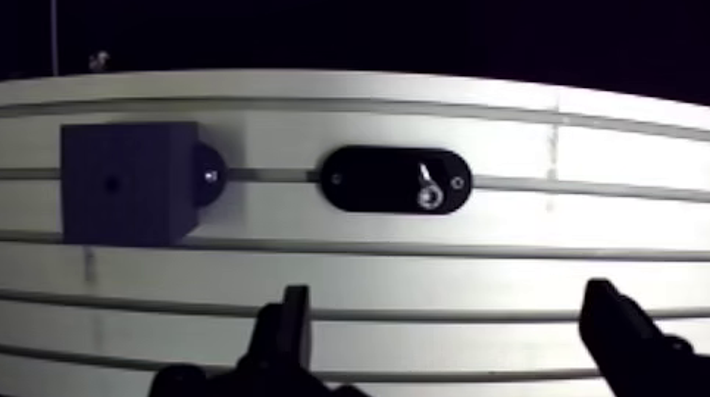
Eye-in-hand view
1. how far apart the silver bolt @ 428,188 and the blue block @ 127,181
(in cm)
19.5
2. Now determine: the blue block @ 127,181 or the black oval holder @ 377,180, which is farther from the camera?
black oval holder
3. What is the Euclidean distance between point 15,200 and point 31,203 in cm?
1.6
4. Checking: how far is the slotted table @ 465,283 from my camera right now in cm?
40.3
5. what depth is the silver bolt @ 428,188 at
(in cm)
37.9
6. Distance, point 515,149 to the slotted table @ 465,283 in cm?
10.3
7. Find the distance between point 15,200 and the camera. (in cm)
38.9
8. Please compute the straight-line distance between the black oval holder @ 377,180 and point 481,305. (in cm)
12.2
